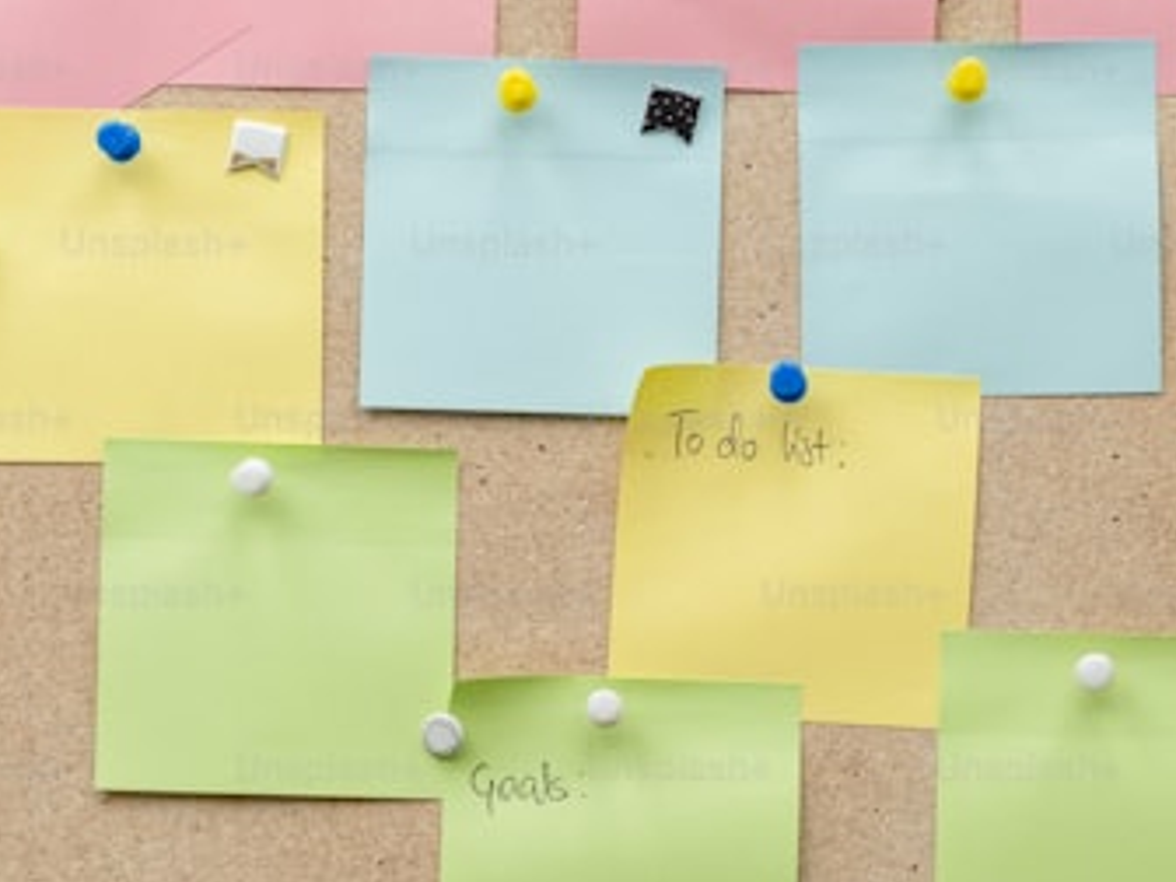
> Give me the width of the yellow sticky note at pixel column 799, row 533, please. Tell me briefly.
Best guess: 7.5 cm.
